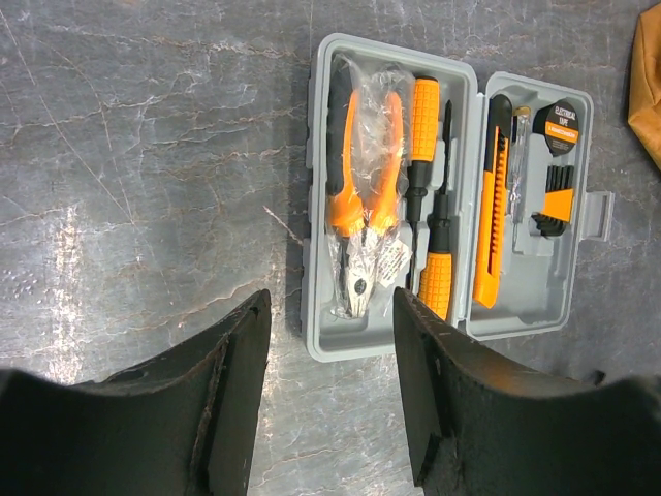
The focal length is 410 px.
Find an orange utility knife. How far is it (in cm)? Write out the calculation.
Location: (499, 124)
Edge pixels: (485, 306), (502, 95)
Size in the image = sqrt((502 - 485)^2 + (306 - 95)^2) = 212 px
Actual size: about 15.8 cm
Depth = focal length * actual size / size in the image = 410 * 15.8 / 212 = 30.6 cm
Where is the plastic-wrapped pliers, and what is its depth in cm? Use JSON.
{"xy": [362, 226], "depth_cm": 25.7}
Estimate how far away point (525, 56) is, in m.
0.328
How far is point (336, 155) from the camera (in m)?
0.243
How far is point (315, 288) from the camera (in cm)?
25.2
